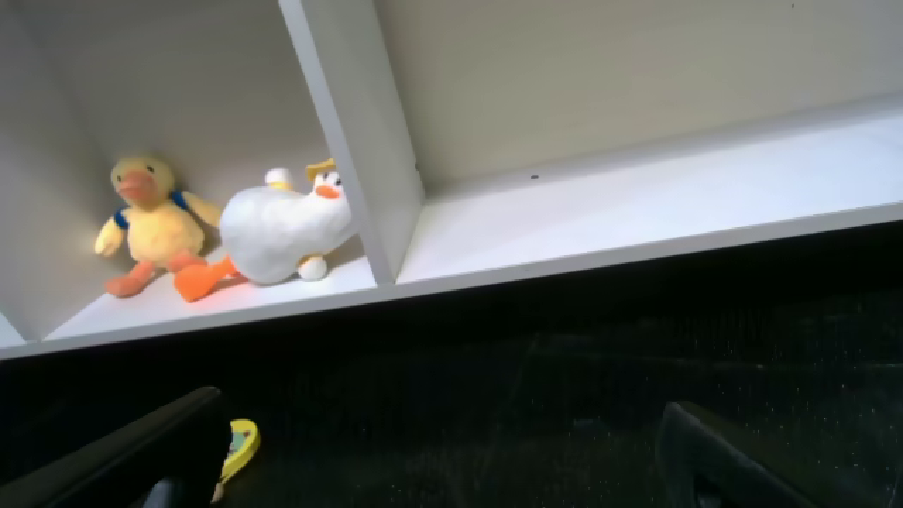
The distance from the gripper fingertips to the white duck plush seen at 287,226 is what? Answer: Roughly 274 millimetres
The distance from the gripper fingertips to the yellow duck plush seen at 155,220 is what? Answer: Roughly 436 millimetres
